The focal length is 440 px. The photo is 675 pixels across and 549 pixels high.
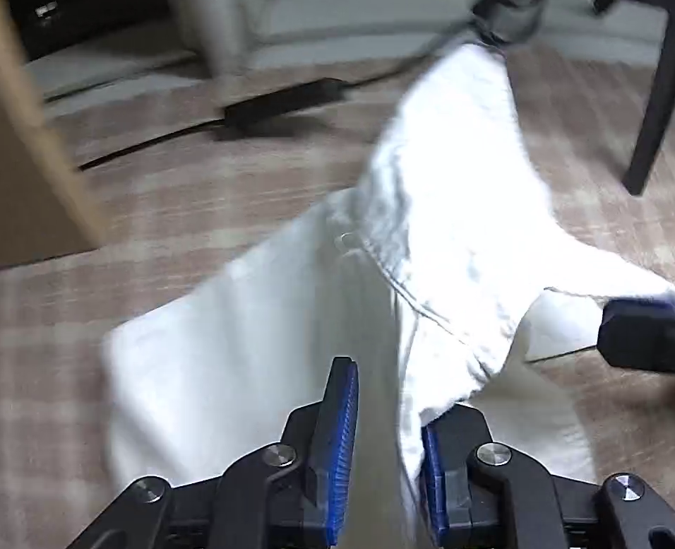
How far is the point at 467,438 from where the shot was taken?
0.085 metres

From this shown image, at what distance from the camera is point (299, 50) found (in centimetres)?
24.7

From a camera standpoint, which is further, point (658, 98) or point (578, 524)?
point (658, 98)

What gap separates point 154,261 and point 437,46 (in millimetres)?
215

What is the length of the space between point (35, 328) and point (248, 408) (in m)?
0.131

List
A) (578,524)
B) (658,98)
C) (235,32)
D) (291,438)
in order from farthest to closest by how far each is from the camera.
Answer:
(235,32) → (658,98) → (291,438) → (578,524)

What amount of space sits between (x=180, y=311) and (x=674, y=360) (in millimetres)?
196

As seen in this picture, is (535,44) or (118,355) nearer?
(118,355)

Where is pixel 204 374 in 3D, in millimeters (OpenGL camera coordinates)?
(-57, -42, -175)

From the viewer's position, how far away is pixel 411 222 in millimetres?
125

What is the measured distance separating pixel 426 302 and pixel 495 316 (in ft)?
0.067

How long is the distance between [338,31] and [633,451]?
300 millimetres

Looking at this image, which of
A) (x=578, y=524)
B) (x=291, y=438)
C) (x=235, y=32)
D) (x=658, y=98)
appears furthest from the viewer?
(x=235, y=32)

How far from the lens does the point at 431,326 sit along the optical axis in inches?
4.33

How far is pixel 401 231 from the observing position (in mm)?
125

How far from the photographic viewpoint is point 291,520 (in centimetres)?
6.7

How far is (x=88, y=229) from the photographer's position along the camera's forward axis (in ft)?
0.656

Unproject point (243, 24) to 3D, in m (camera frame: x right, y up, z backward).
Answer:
(-0.064, 0.155, -0.236)

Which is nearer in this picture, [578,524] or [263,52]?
[578,524]

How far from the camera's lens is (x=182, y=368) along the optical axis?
0.577 feet

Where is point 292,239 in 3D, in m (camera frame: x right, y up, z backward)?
(-0.021, 0.016, -0.198)

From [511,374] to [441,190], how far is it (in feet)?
0.315

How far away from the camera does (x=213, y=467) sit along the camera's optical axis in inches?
6.30
